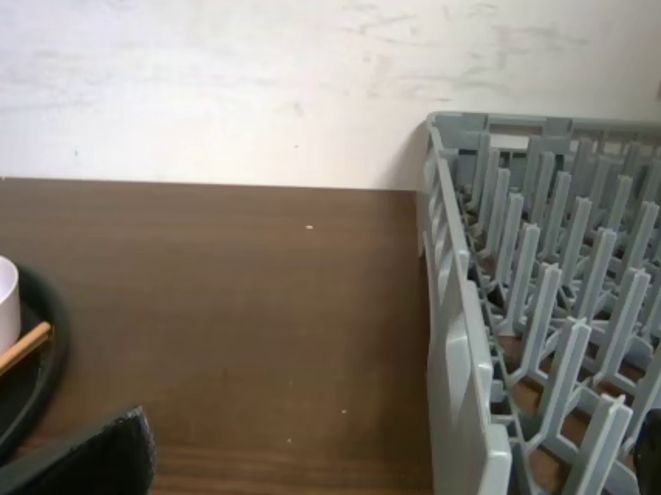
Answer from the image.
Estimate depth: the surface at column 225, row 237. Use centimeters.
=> 51.9 centimeters
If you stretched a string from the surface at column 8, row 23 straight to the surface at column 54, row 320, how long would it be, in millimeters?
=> 369 millimeters
